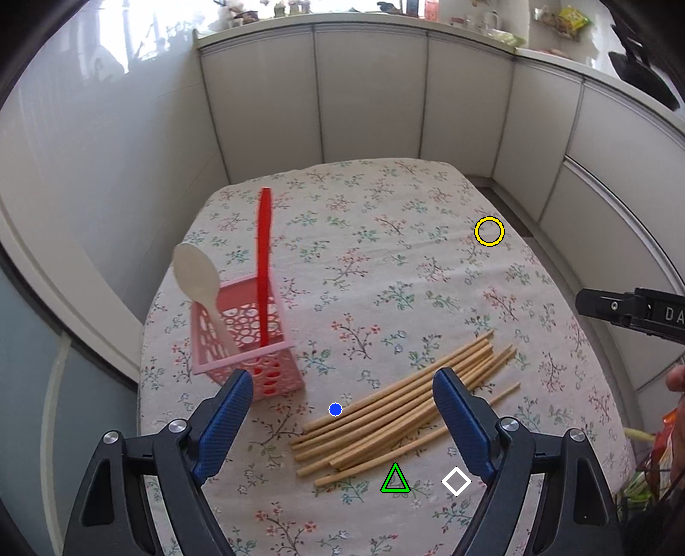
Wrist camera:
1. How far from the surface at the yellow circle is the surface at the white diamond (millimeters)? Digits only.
393
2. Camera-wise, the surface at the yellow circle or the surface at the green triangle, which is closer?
surface at the green triangle
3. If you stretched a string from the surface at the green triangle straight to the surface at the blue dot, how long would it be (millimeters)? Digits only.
89
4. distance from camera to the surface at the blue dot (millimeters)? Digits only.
241
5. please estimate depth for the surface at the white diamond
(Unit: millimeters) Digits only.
190
